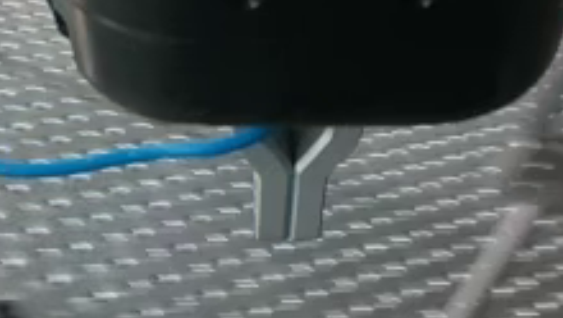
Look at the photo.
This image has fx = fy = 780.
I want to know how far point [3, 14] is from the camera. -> 17.5 inches.
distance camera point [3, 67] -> 15.9 inches.
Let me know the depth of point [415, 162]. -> 16.7 inches.
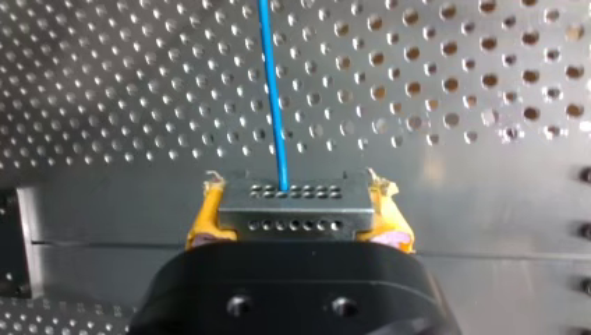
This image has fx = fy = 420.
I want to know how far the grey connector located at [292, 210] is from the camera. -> 4.5 inches.
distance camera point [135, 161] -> 12.5 inches.
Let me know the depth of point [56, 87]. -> 13.2 inches.
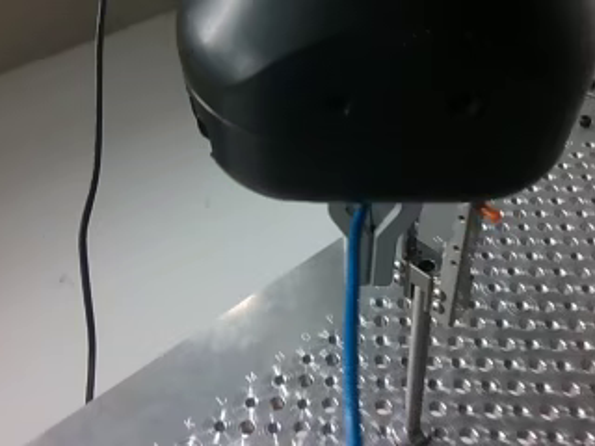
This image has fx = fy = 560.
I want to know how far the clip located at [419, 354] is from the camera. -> 9.2 inches.
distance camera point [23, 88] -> 84.9 inches.
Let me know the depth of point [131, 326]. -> 50.8 inches.
